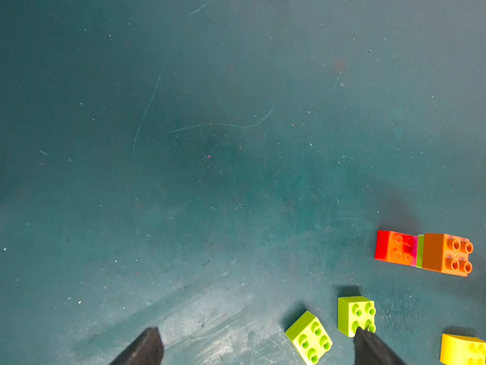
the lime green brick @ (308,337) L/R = Right
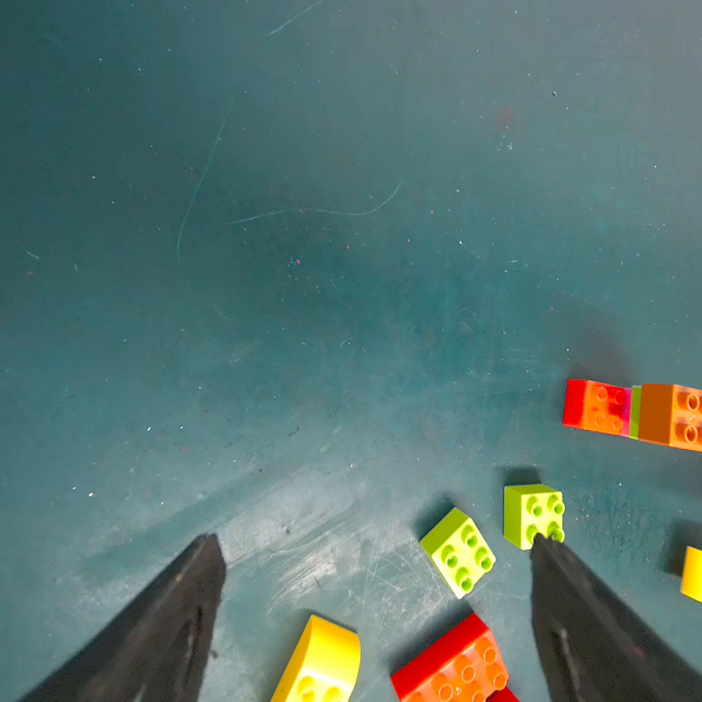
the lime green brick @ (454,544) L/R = Right
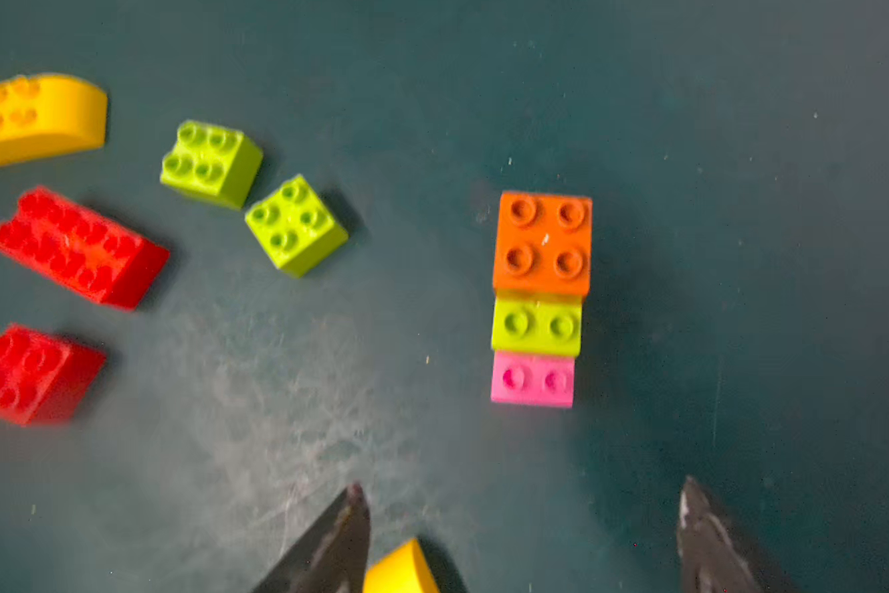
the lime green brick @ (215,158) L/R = Left
